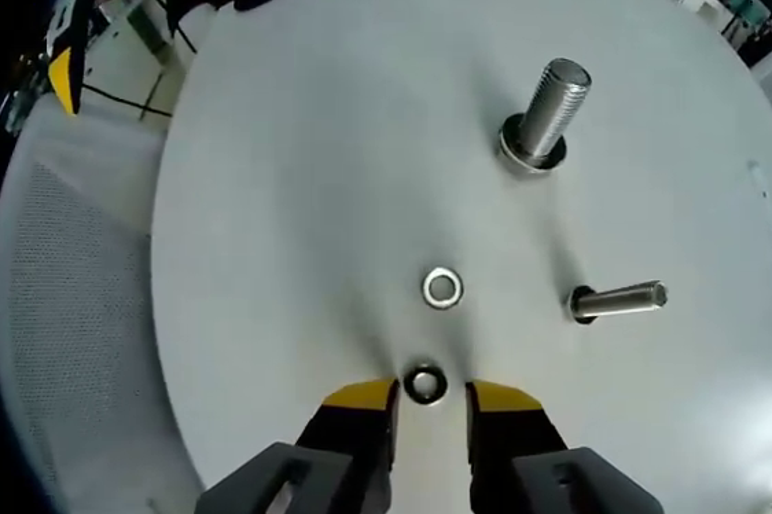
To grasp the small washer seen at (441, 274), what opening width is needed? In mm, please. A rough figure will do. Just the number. 18
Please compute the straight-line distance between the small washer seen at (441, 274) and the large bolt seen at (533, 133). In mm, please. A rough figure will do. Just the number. 77
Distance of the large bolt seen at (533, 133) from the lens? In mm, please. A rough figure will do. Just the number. 116
